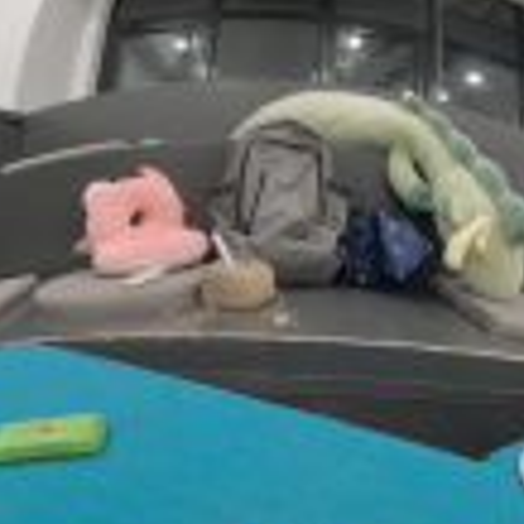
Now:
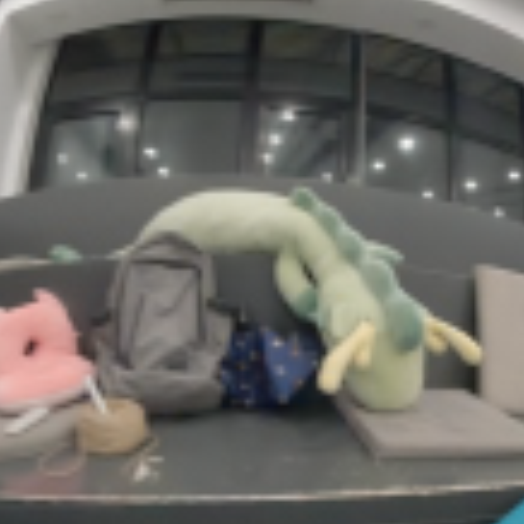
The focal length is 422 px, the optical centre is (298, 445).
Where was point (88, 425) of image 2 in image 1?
[218, 278]
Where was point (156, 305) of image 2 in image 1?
[277, 180]
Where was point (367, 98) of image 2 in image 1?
[444, 31]
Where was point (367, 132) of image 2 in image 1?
[444, 60]
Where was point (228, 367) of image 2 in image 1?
[344, 244]
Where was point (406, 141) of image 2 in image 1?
[475, 76]
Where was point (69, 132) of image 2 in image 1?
[138, 45]
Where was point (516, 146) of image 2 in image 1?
out of view
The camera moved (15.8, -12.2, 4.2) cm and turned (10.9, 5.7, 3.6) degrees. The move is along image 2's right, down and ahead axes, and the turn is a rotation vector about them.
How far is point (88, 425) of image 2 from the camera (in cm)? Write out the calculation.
Same point in image 1: (218, 278)
Lens distortion: too large to triangulate
Estimated depth ≈ 74.4 cm
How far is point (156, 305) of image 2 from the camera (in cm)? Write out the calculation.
Same point in image 1: (277, 180)
Lens distortion: too large to triangulate
Estimated depth ≈ 91.0 cm
